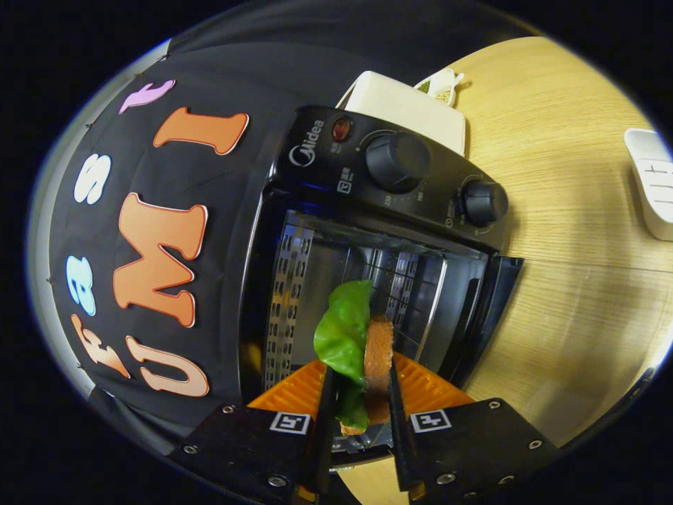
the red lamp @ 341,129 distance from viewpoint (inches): 3.7
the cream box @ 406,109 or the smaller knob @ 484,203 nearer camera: smaller knob
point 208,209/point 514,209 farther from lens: point 208,209
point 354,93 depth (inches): 6.3
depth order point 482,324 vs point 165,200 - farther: point 165,200
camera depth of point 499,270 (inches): 5.3
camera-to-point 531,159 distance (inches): 5.2
